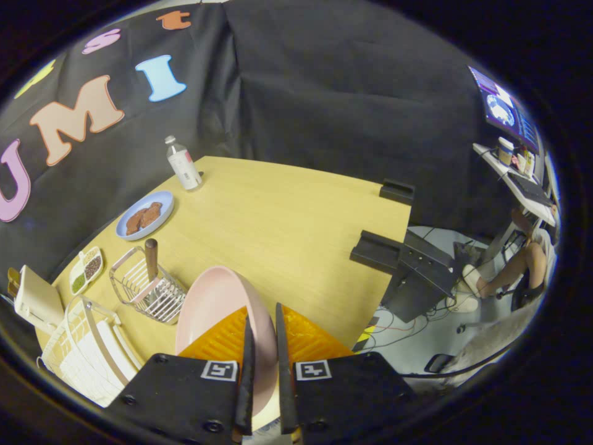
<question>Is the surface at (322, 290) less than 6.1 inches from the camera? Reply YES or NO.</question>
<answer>NO.</answer>
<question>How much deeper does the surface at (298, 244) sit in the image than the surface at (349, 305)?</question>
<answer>4.0 inches.</answer>
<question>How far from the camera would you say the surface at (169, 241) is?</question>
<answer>15.5 inches.</answer>
